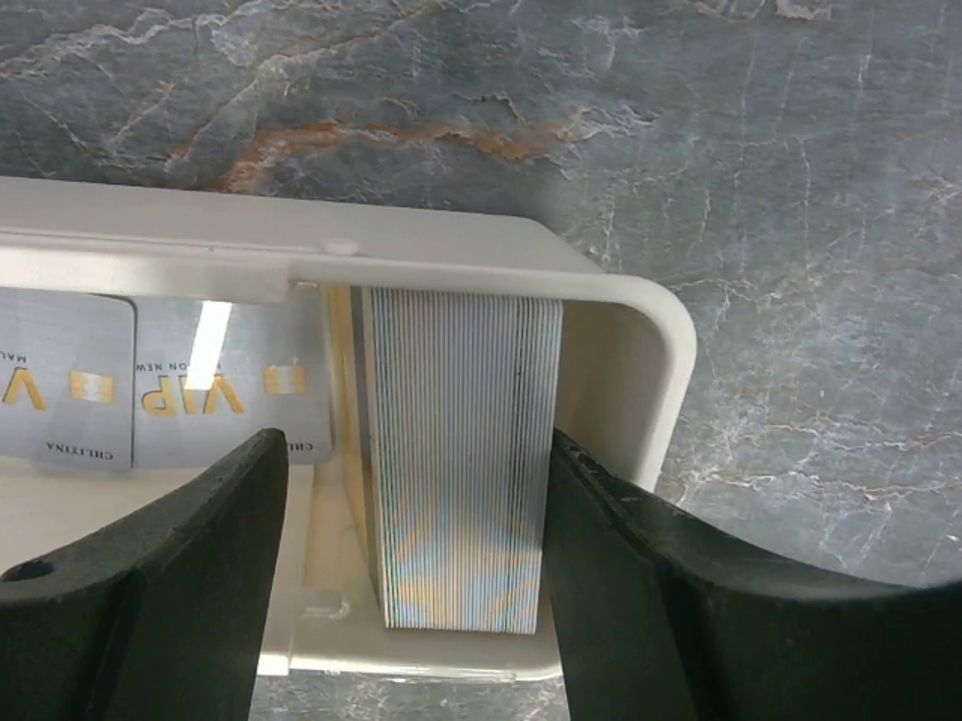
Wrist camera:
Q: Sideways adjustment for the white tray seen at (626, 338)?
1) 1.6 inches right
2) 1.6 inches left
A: 1) 1.6 inches right
